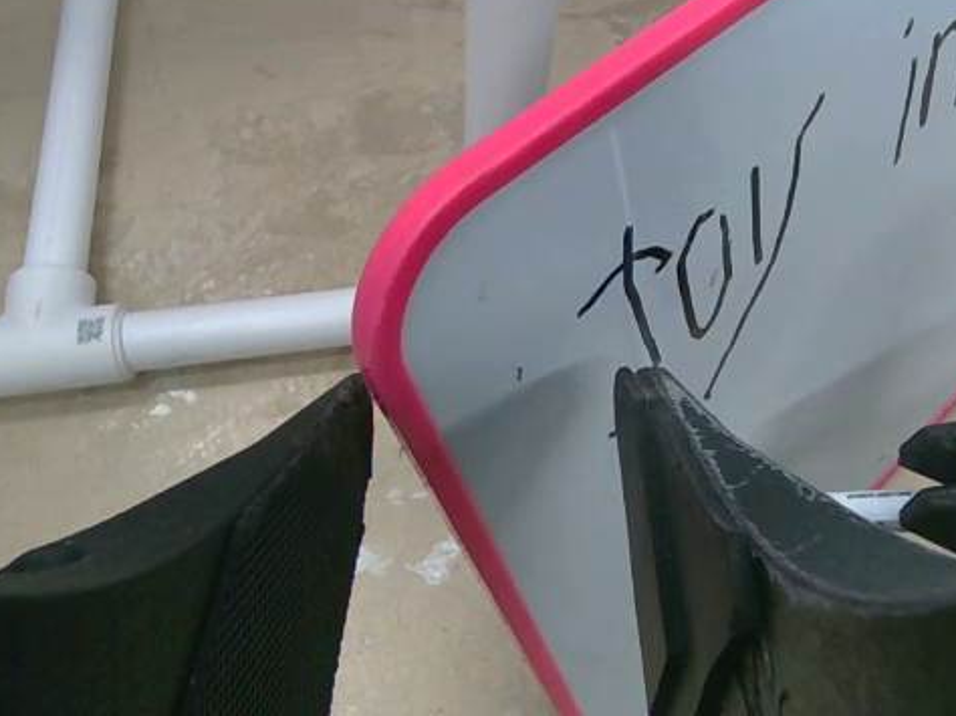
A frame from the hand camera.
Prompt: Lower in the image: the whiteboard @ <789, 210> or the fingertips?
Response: The fingertips.

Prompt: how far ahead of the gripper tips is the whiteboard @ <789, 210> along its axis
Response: 5 centimeters.

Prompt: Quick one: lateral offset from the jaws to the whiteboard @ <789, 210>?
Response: 6 centimeters right.

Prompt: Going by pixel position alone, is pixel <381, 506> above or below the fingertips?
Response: Below.

